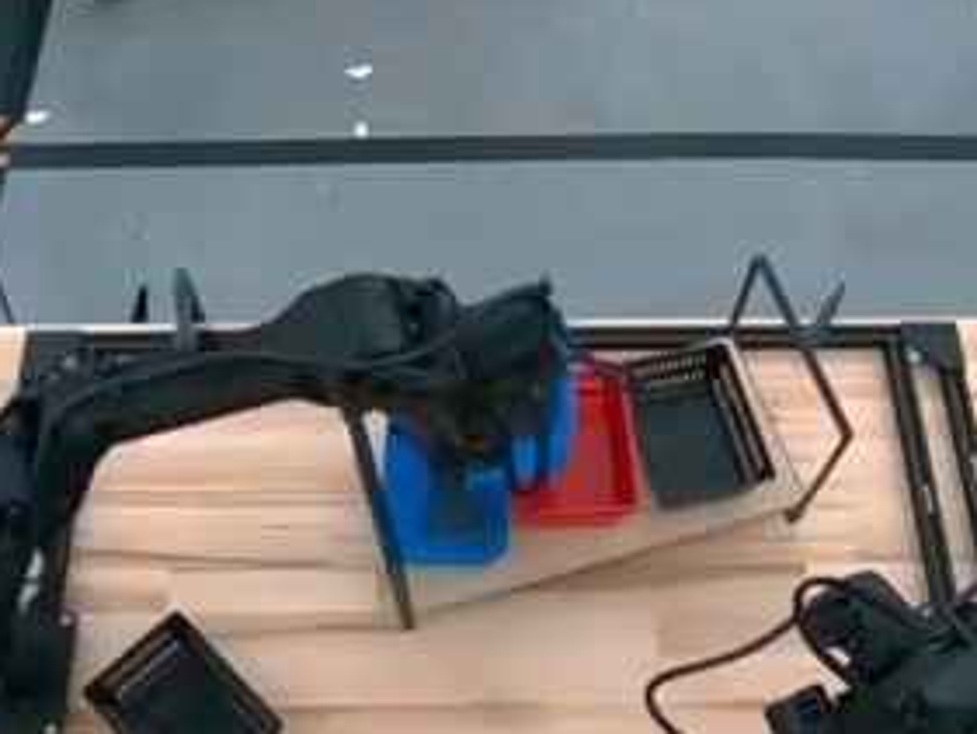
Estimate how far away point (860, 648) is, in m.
0.71
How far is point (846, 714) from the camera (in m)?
0.71
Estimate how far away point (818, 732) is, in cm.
69.3
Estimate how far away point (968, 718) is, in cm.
59.5
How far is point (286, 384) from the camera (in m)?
0.68
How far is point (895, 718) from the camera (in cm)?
60.5
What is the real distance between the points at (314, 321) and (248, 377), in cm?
5.3
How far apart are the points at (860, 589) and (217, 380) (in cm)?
43.7
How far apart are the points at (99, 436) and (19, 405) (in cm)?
8.5
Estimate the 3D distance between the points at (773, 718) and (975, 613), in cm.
14.5
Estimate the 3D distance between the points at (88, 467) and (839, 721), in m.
0.50
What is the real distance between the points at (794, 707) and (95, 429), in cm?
46.3
